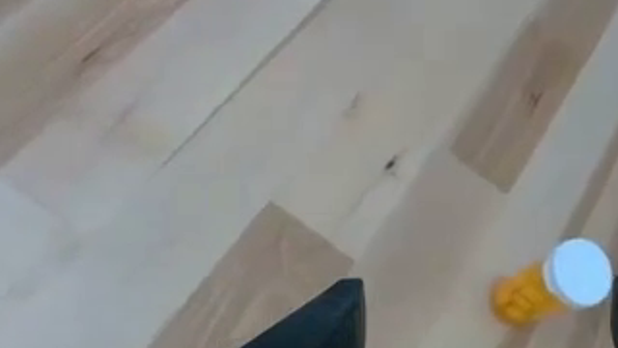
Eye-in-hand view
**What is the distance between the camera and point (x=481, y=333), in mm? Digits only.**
270

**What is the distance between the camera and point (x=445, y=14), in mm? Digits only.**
334

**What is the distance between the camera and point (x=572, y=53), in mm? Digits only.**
341

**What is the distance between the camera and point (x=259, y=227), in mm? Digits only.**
274

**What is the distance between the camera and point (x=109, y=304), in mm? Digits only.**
253

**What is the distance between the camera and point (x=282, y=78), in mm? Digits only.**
303

